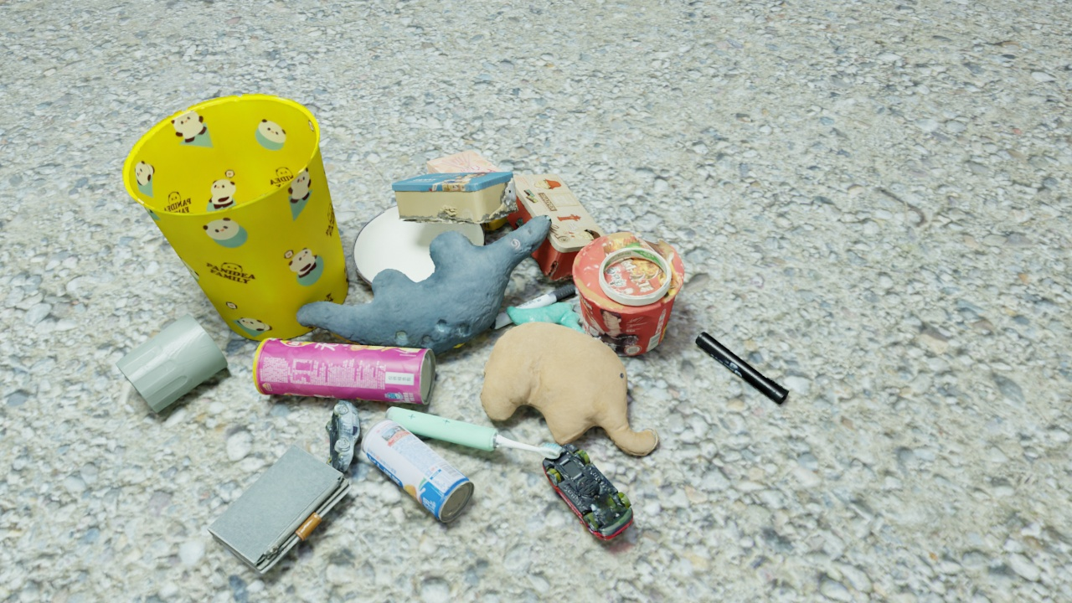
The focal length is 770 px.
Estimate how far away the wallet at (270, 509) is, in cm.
85.0
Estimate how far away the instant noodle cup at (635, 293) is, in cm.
98.0
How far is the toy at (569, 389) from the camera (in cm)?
91.5
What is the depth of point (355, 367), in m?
0.915
